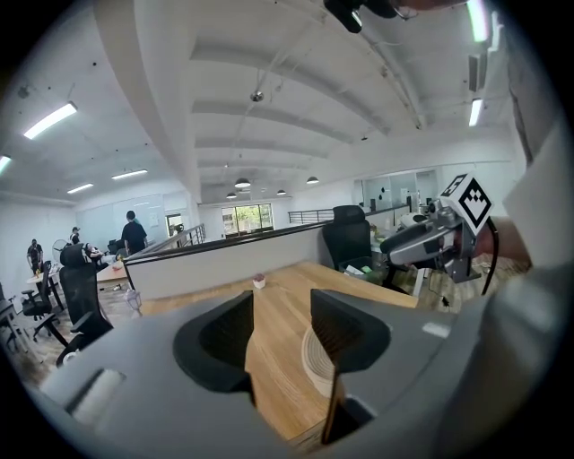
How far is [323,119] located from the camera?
3.423 m

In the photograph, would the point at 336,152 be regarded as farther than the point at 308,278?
Yes

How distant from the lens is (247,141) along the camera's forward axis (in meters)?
4.242

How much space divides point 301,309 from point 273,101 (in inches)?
155.06

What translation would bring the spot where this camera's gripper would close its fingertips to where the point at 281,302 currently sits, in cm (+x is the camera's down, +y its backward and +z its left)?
(30.4, -47.4, 1.2)

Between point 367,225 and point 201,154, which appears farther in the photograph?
point 201,154

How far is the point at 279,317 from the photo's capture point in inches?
19.12

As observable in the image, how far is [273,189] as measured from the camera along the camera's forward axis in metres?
6.468

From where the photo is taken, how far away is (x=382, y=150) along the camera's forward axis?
3926 mm

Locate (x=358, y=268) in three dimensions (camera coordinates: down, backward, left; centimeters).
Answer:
(37.1, -107.3, -67.4)

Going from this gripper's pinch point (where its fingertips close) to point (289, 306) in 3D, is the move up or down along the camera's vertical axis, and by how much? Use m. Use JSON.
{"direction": "down", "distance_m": 0.303}

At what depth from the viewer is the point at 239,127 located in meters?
3.296

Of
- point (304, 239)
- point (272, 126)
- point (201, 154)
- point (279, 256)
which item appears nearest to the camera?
point (279, 256)

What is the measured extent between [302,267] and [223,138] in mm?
4704

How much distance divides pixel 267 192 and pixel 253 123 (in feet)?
11.026

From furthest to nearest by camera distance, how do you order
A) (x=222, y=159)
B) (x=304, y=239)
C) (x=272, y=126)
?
1. (x=222, y=159)
2. (x=272, y=126)
3. (x=304, y=239)

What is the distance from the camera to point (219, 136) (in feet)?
11.710

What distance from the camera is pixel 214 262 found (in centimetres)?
76.8

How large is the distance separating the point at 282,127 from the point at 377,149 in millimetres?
3582

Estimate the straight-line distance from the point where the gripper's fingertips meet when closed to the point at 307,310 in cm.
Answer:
50.6

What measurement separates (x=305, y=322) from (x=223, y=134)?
482.4 centimetres

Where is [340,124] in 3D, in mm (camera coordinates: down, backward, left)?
(-3383, -3610, -1919)

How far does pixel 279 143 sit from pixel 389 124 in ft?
13.315

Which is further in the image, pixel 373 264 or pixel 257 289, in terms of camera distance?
pixel 373 264

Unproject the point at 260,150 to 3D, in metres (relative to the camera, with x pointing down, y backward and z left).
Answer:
(-2.977, -4.799, 0.832)

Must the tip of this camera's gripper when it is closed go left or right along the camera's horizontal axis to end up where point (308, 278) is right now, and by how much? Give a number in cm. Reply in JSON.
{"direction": "right", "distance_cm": 15.1}

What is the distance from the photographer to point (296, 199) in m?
6.578
